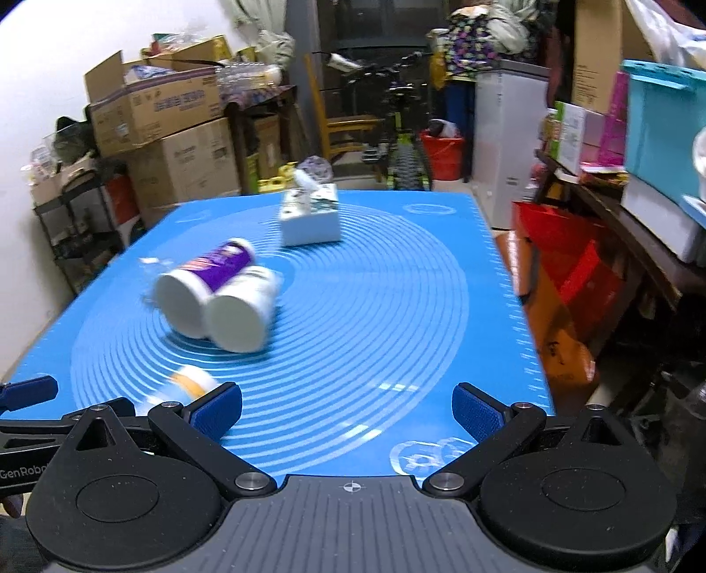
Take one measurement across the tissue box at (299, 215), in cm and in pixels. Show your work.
Real size ≈ 8.5 cm
Edge pixels: (278, 218), (338, 211)
Size in the image = √((338 - 278)² + (218 - 211)²) = 60 px
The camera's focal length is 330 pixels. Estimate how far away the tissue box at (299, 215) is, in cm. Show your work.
Depth = focal length · real size / size in the image = 330 · 8.5 / 60 = 46.8 cm
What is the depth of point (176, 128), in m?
0.907
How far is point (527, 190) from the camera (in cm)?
114.8
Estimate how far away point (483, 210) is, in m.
1.581
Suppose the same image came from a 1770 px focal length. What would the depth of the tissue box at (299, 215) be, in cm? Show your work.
Depth = focal length · real size / size in the image = 1770 · 8.5 / 60 = 250.8 cm
